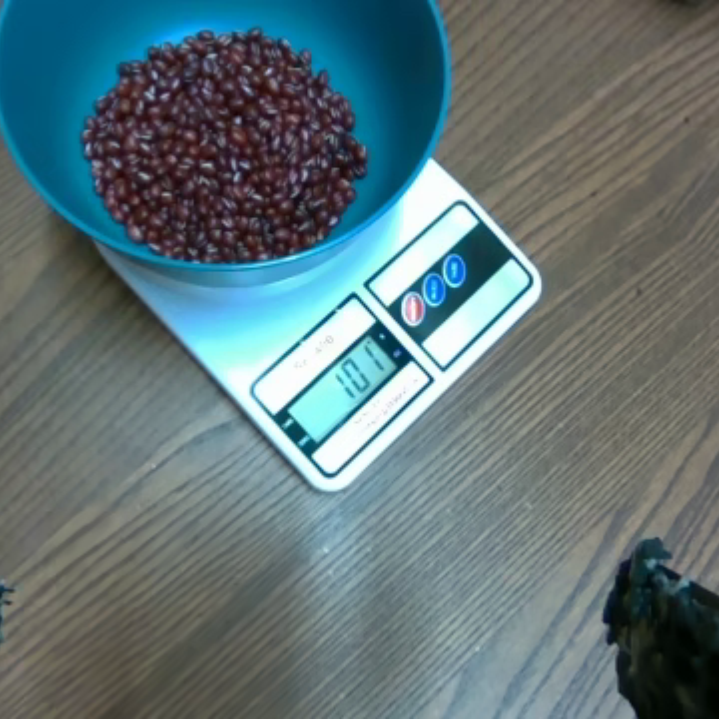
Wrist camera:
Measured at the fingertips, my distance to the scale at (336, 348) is 21 centimeters.
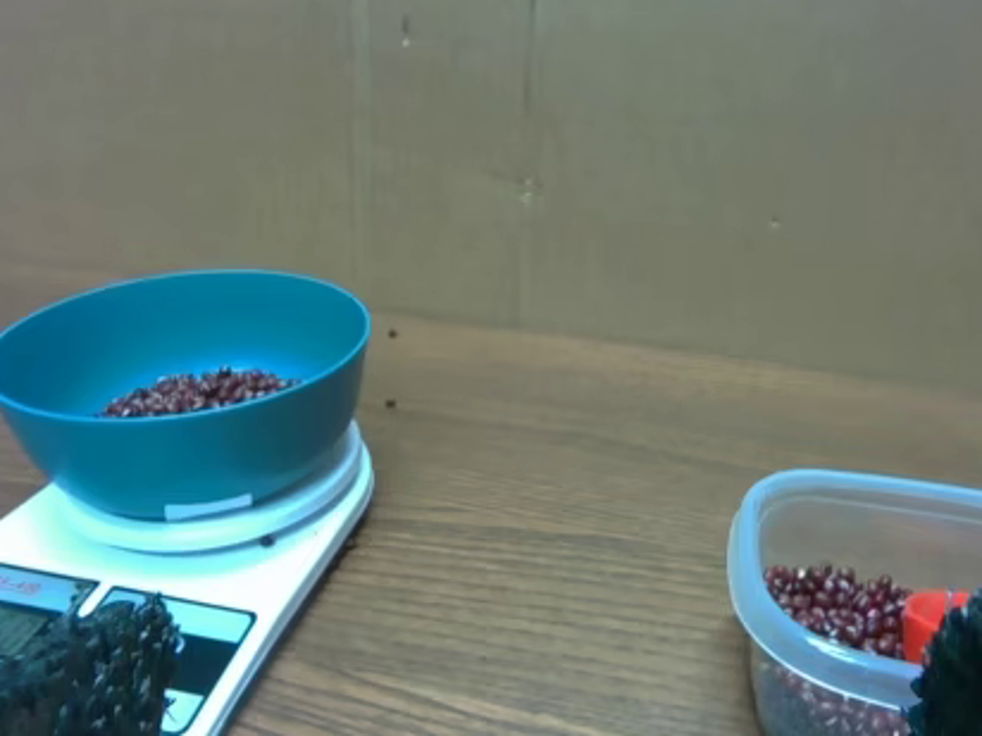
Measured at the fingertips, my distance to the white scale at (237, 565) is 28 centimeters.
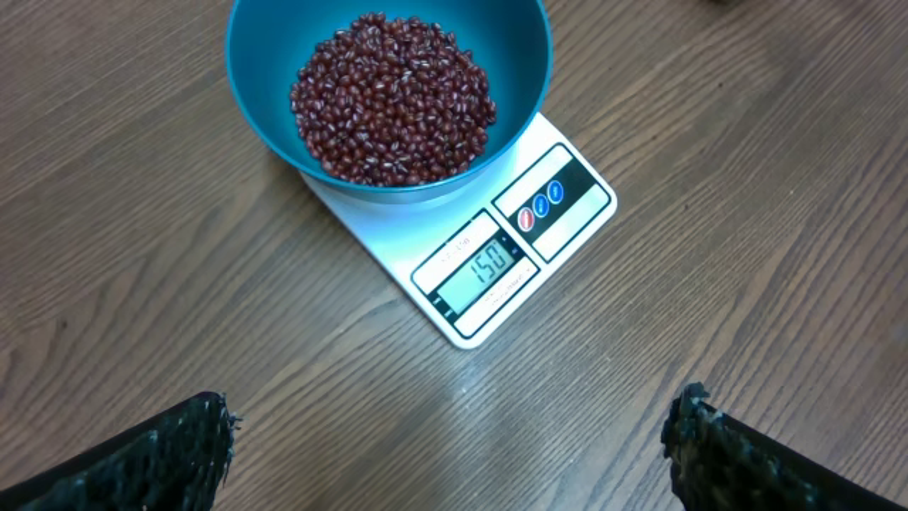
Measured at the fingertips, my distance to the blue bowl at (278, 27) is 26 centimeters.
